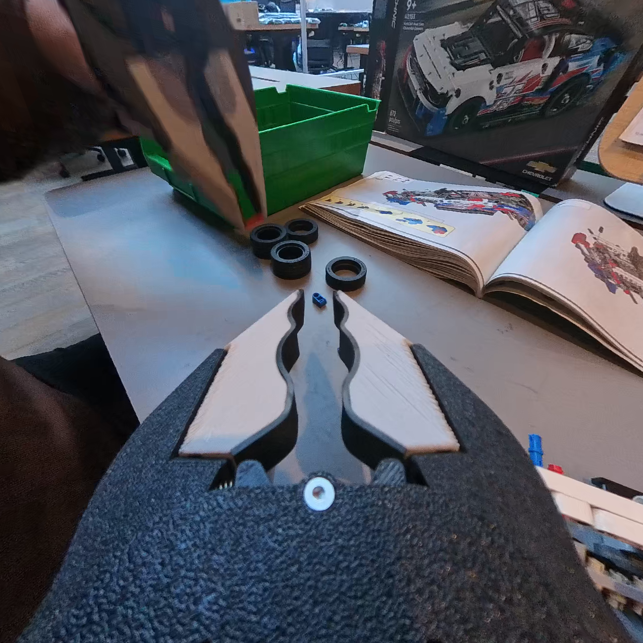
- Which is farther out, the part-built model located at (591, 515) or the point at (395, 161)? Answer in a sentence.
- Of the part-built model located at (591, 515) and the point at (395, 161), the one with the larger depth is the point at (395, 161).
- How far from the camera would you say the open instruction book located at (452, 236) is? Answer in a sentence.
- The camera is separated from the open instruction book located at (452, 236) by 28.2 centimeters.
- I want to know how far the point at (447, 363) is from the green bin located at (313, 153). Answer in a sentence.
- The estimated distance from the green bin located at (313, 153) to the point at (447, 363) is 32.1 centimeters.
- Estimate the distance that separates the open instruction book located at (452, 236) and the part-built model located at (591, 515). Answer in a sentence.
- The distance of the open instruction book located at (452, 236) from the part-built model located at (591, 515) is about 24.0 centimeters.
